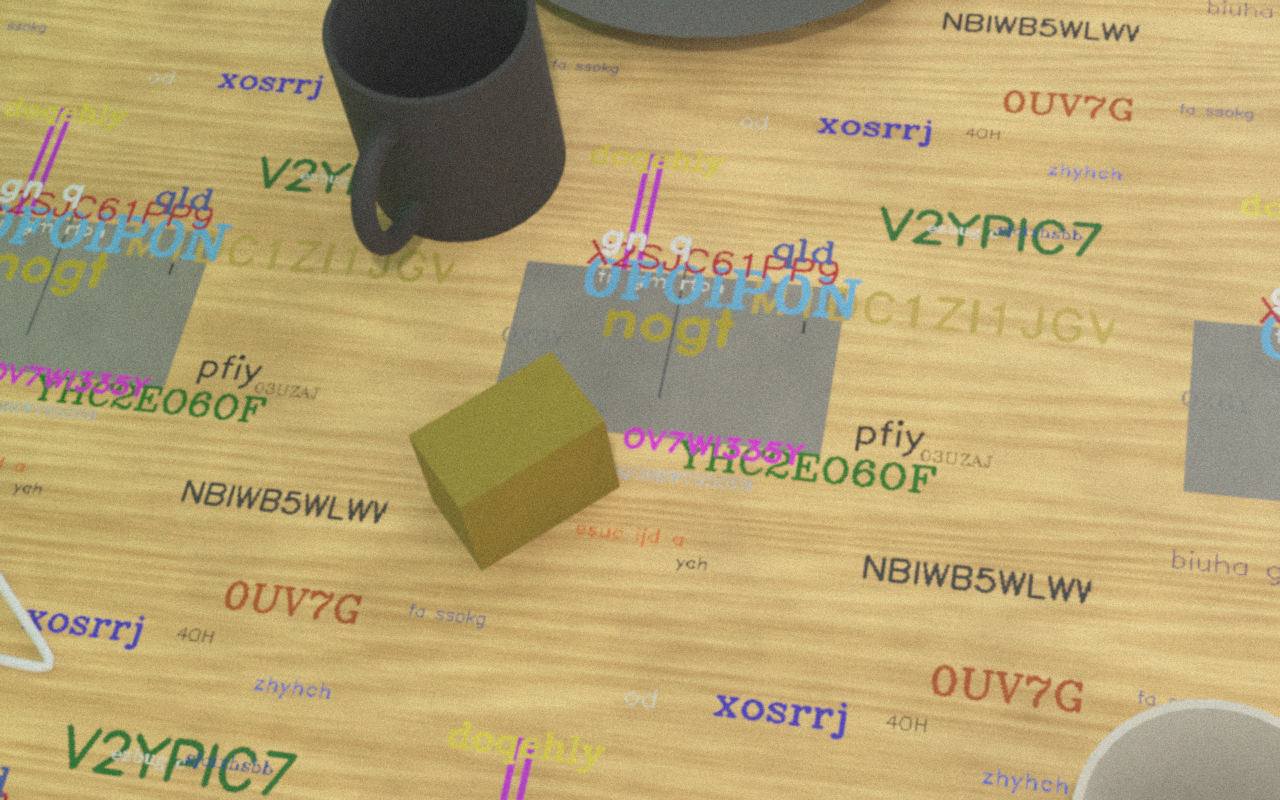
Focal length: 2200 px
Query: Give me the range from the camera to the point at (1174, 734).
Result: I'd say 69.3 cm.
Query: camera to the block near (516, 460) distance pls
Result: Around 79.9 cm.
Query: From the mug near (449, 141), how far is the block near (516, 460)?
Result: I'd say 14.1 cm.
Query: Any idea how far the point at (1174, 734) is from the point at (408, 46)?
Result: Roughly 43.6 cm in a straight line.
